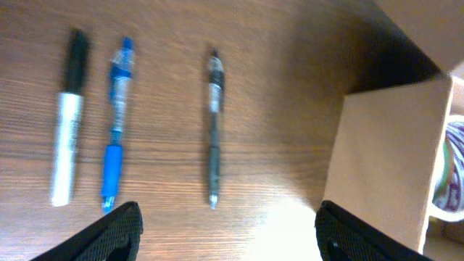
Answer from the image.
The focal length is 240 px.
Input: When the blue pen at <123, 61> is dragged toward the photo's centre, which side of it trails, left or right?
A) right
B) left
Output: B) left
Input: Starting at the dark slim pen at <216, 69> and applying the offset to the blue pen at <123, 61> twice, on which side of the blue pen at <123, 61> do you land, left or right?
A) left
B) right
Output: A) left
